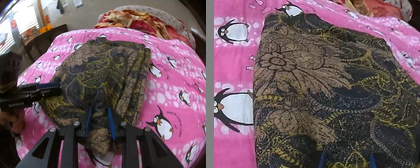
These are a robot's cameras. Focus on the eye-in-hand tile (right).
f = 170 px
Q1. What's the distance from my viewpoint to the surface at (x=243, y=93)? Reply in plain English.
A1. The estimated depth of the surface at (x=243, y=93) from the camera is 0.162m.

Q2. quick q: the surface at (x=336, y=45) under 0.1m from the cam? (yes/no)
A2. No.

